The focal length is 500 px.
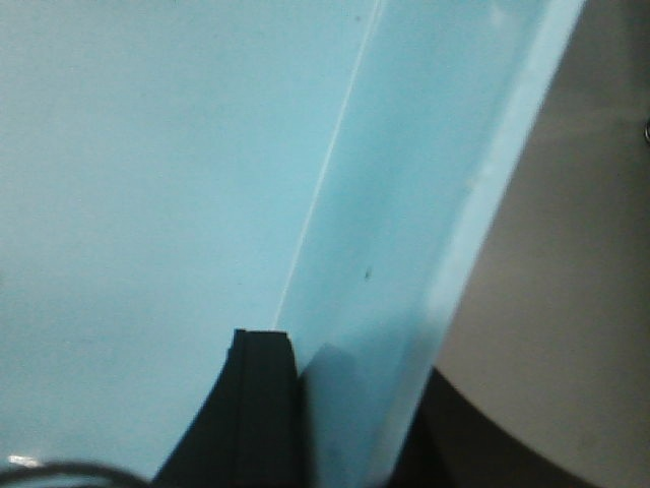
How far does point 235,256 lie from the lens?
0.199 meters

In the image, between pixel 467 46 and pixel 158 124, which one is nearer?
pixel 467 46

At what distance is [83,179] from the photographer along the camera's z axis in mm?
194

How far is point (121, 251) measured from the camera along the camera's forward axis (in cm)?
20.1

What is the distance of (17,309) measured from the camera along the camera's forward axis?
0.187 m

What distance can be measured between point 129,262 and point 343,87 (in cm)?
10.9

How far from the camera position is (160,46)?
0.181 meters

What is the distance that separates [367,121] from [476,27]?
2.12 inches

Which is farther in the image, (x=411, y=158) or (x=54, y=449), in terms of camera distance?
(x=54, y=449)

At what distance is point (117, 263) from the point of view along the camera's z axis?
7.95 inches

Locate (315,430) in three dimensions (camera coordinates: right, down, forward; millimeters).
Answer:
(-2, 37, 92)

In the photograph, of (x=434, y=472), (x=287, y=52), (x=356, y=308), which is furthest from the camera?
(x=287, y=52)

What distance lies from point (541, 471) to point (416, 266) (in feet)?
0.104

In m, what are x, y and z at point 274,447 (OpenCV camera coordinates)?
(-0.007, 0.032, 0.073)

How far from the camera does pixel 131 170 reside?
196mm

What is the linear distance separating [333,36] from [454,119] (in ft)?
0.322

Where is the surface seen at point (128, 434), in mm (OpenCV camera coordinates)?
(-79, 84, 203)

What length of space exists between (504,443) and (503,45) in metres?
0.058

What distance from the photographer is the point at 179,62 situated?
185 millimetres

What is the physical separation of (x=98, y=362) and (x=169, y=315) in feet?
0.116

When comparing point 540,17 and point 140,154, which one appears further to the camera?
point 140,154

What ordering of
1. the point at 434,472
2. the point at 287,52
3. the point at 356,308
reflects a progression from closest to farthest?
the point at 434,472 < the point at 356,308 < the point at 287,52

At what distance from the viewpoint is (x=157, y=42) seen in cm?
18.0
